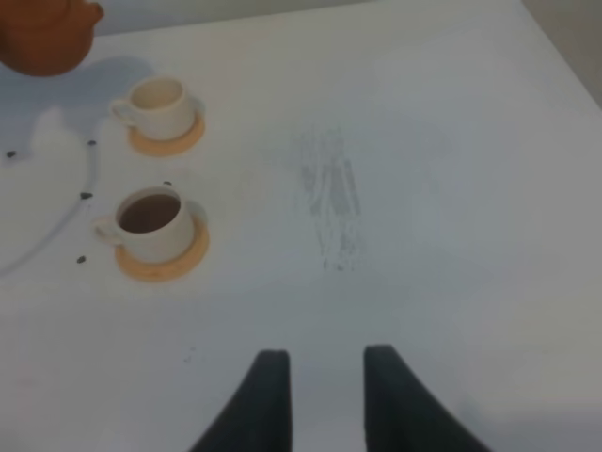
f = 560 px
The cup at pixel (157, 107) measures 5.5cm across.
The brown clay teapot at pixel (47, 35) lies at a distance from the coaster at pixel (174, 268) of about 19.1cm.
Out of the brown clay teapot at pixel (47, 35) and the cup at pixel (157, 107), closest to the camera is the brown clay teapot.
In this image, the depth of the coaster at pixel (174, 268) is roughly 42.2cm.
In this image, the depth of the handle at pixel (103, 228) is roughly 42.8cm.
